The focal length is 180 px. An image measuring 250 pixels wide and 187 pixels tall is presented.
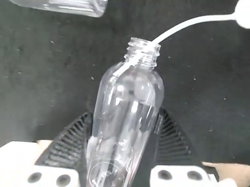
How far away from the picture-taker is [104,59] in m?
0.185

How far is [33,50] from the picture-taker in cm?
20.5

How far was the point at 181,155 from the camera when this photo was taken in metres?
0.100

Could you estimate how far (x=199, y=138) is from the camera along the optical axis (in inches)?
7.13

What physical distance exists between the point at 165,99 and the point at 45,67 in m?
0.140

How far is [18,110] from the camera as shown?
237mm

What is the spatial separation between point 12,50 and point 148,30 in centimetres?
16.3

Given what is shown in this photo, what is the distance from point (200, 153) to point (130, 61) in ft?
0.423

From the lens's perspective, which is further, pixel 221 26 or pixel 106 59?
pixel 106 59

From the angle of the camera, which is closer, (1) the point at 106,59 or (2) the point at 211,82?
(2) the point at 211,82

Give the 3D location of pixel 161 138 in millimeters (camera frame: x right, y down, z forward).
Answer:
(25, 31, 117)

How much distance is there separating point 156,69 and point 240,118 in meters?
0.090

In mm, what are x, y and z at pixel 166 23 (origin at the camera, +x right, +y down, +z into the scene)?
(40, -61, 159)

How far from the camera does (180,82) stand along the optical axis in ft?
0.559

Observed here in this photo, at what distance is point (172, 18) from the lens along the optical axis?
15.7 centimetres

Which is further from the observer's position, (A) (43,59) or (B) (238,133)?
(A) (43,59)

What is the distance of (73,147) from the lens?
109mm
